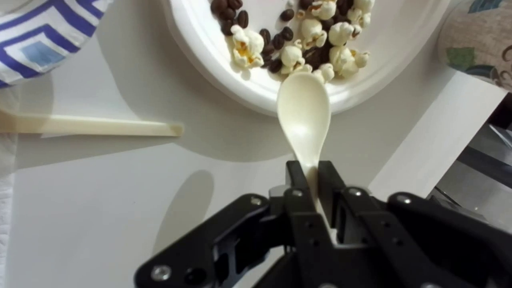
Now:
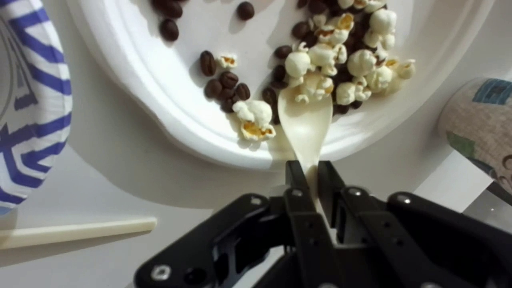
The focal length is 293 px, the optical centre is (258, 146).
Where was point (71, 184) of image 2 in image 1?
[106, 70]
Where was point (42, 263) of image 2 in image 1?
[73, 163]
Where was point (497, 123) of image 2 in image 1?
[493, 23]
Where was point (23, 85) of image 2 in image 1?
out of view
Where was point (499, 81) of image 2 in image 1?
out of view
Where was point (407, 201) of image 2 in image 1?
on the gripper
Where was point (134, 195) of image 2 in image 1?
[164, 92]
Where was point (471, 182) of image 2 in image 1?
[468, 116]
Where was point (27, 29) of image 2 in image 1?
out of view
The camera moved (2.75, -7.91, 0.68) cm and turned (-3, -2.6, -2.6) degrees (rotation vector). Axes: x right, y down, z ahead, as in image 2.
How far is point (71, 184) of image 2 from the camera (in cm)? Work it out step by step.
In image 1: (106, 70)
Lens distortion: small
With the camera's turn undone = (106, 70) rotated by (3, 2.6, 2.6) degrees = (124, 49)
Disparity in y = 49 - 184 = -135 px
Pixels from centre = 49 - 146 = -97 px
Depth = (focal length · move down - pixels from centre · move ahead) / disparity = (293 · (-7.91) - (-97) · 0.68) / (-135) = (-2317.63 - (-65.96)) / (-135) = -2251.67 / (-135) = 16.7 cm
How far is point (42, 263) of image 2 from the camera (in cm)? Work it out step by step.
In image 1: (73, 163)
Lens distortion: small
With the camera's turn undone = (73, 163) rotated by (3, 2.6, 2.6) degrees = (91, 140)
Disparity in y = 140 - 263 = -123 px
Pixels from centre = 140 - 146 = -6 px
Depth = (focal length · move down - pixels from centre · move ahead) / disparity = (293 · (-7.91) - (-6) · 0.68) / (-123) = (-2317.63 - (-4.08)) / (-123) = -2313.55 / (-123) = 18.8 cm
